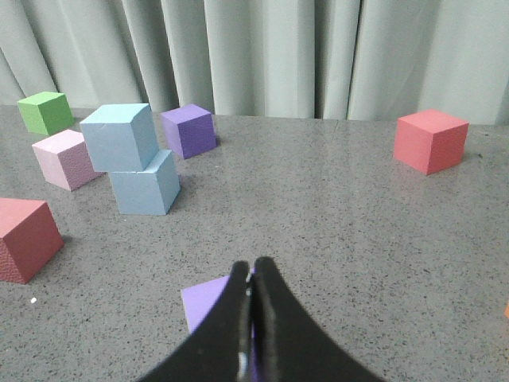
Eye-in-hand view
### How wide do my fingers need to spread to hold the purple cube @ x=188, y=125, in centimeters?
7.7 cm

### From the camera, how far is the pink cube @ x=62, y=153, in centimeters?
52.6 cm

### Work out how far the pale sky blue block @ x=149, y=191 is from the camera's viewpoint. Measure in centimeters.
46.7 cm

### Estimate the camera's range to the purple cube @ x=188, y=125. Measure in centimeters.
58.8 cm

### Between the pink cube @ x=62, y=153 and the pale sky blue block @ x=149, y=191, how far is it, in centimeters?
15.1 cm

